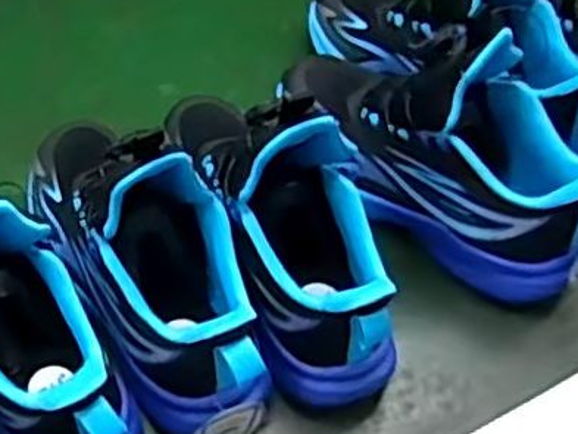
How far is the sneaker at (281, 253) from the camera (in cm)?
53.5
